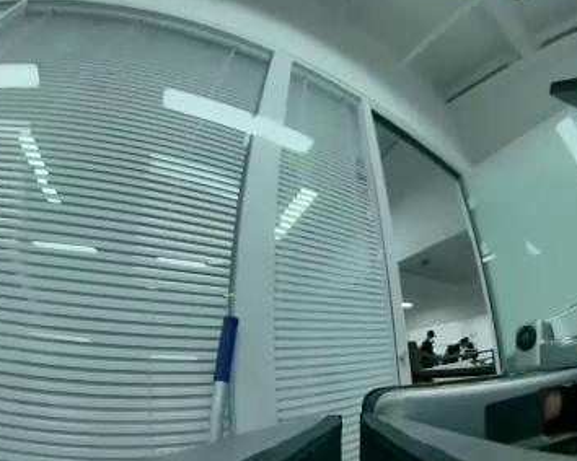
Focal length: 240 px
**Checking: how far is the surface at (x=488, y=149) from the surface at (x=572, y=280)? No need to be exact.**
1.54 m

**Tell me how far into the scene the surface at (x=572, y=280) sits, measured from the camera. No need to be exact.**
0.73 m

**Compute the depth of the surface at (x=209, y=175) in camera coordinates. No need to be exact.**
0.66 m

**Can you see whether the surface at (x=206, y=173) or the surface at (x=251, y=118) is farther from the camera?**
the surface at (x=251, y=118)

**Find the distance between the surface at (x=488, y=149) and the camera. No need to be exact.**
1.83 m

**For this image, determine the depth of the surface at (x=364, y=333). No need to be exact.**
0.62 m

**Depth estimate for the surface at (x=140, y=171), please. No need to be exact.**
0.59 m

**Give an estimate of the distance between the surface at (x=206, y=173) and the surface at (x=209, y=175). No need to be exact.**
0.01 m

